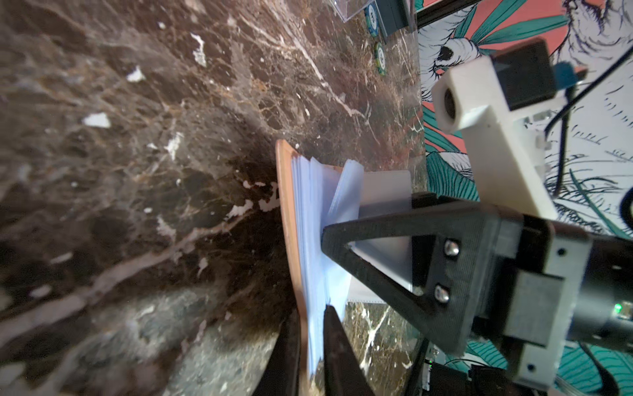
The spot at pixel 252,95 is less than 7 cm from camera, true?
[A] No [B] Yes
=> A
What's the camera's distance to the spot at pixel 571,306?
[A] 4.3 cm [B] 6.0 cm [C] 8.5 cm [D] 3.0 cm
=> C
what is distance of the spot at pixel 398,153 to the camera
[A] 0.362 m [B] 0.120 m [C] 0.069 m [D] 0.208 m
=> A
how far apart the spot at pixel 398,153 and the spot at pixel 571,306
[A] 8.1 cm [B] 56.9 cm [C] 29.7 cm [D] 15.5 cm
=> C
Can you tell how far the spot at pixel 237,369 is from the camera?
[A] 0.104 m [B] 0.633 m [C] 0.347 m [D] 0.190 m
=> A
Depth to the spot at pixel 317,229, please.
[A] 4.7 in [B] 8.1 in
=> A
